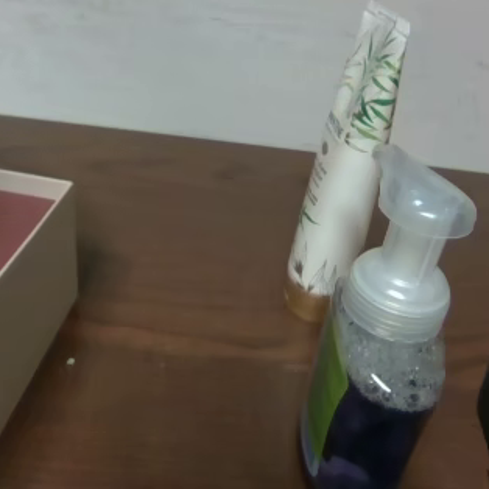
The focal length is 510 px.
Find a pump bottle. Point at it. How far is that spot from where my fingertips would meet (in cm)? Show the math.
Where the fingertips would meet: at (227, 392), depth ≈ 9.5 cm
Pump bottle: at (377, 379), depth ≈ 19.1 cm
Ahead = object depth − fingertip depth = 19.1 − 9.5 = 9.6 cm
Right of the fingertips ≈ 5.6 cm
Down from the fingertips ≈ 3.1 cm
Straight-line distance = √(ahead² + right² + down²) = √(9.6² + 5.6² + 3.1²) = 11.5 cm
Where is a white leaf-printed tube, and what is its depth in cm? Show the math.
Location: (338, 201)
Edge pixels: (308, 320), (388, 11)
Span in pixels = √((388 − 308)² + (320 − 11)²) = 319 px
Real span ≈ 20.5 cm
Depth = focal length × real span ÷ span in pixels = 510 × 20.5 ÷ 319 = 32.8 cm
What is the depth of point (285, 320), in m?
0.357
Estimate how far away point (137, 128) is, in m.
0.605
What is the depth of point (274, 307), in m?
0.368
